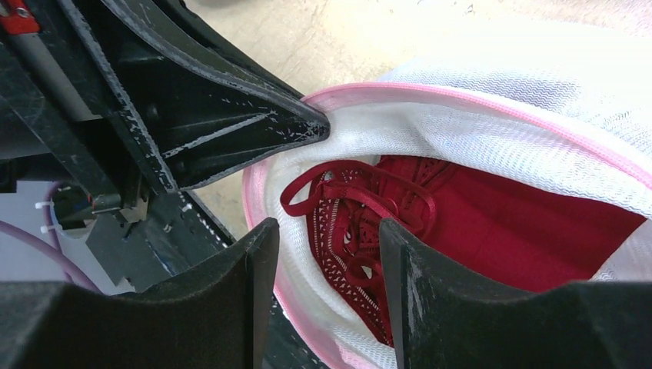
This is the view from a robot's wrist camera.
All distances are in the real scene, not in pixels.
point [589, 154] distance from point [116, 33] ... 16.3 centimetres
point [116, 33] depth from viewpoint ... 10.6 centimetres
point [111, 231] observed depth ... 33.3 centimetres
